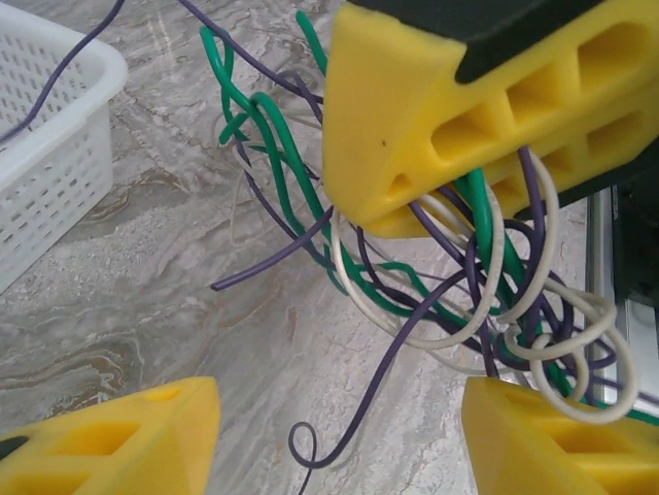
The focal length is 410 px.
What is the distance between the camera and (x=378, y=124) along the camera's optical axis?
6.9 cm

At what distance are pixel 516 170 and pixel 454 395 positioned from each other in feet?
0.699

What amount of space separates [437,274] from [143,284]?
0.701ft

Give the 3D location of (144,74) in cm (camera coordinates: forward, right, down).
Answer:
(41.7, -19.8, -18.0)

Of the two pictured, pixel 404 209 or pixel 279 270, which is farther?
pixel 279 270

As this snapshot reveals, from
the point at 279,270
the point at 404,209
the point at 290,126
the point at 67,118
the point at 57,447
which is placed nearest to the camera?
the point at 57,447

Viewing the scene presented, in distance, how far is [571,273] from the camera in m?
0.317

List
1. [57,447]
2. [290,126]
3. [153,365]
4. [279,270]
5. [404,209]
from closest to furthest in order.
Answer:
[57,447]
[404,209]
[153,365]
[279,270]
[290,126]

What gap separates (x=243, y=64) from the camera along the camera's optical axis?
0.440 m

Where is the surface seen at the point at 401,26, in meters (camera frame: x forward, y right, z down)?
(0.064, 0.011, -0.035)

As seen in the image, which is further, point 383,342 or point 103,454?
point 383,342

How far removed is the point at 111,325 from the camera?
10.42 inches

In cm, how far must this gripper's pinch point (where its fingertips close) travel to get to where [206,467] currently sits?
3.2

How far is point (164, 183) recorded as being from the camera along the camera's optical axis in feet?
1.106

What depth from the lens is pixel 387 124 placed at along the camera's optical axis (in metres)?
0.067

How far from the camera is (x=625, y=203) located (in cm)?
35.0

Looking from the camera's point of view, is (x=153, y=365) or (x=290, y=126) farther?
(x=290, y=126)

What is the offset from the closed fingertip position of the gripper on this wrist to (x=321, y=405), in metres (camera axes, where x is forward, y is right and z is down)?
(0.154, -0.009, 0.061)

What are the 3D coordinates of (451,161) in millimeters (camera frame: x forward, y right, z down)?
(71, 20, -15)

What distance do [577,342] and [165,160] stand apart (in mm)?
352

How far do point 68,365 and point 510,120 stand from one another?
0.282 metres

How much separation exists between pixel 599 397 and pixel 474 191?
255mm

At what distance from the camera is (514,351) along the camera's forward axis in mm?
75

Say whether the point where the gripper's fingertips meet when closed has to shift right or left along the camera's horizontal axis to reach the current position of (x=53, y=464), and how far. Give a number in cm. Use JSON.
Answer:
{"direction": "left", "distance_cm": 4.3}

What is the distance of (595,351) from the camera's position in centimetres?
27.4

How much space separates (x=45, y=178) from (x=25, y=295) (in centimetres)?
8.9

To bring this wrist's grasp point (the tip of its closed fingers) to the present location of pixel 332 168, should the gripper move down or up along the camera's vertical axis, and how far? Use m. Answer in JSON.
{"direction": "up", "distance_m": 0.052}
